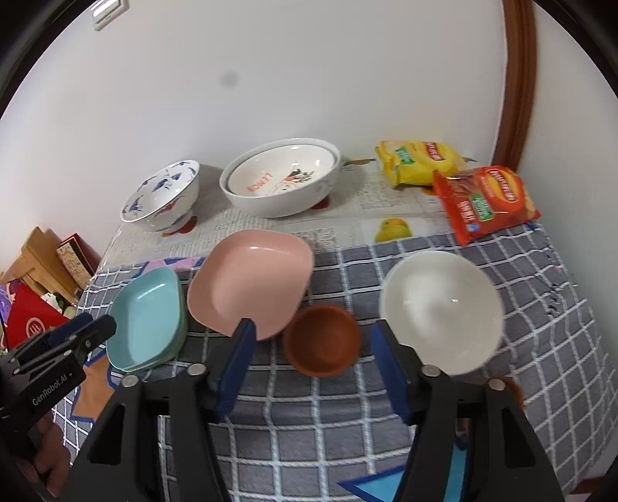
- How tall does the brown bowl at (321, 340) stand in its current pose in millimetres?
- 26 millimetres
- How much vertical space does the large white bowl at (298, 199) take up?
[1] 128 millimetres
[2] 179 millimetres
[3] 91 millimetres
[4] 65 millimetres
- 4
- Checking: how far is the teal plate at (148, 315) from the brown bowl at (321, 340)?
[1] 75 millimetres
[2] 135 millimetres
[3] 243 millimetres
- 3
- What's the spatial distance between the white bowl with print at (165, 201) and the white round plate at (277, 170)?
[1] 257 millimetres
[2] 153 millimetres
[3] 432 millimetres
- 1
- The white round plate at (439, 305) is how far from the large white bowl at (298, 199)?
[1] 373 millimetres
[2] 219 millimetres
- 2
